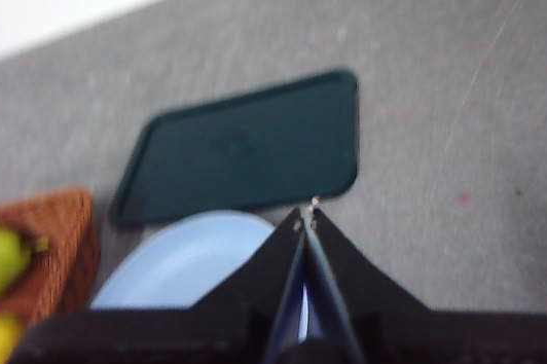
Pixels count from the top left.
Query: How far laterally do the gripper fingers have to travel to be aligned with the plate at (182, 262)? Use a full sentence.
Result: The off-center distance of the plate at (182, 262) from the gripper centerline is 11.1 cm to the left.
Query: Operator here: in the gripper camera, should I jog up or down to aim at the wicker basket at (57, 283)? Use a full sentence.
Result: For pointing at the wicker basket at (57, 283), the required shift in the wrist image is down.
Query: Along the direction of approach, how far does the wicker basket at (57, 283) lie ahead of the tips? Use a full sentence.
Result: Only counting the approach direction, the wicker basket at (57, 283) is forward of the fingertip plane by 20.5 cm.
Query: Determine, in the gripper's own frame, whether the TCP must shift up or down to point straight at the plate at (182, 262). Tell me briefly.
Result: It's down in the gripper's frame.
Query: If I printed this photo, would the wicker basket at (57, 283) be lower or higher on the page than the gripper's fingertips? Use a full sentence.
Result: The wicker basket at (57, 283) is lower in the photo.
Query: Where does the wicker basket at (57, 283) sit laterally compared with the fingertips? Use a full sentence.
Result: The lateral shift required before the jaws line up with the wicker basket at (57, 283) is 20.3 cm to the left.
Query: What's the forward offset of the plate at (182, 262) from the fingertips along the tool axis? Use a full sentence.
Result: The remaining forward travel before the fingers are even with the plate at (182, 262) is 23.9 cm.
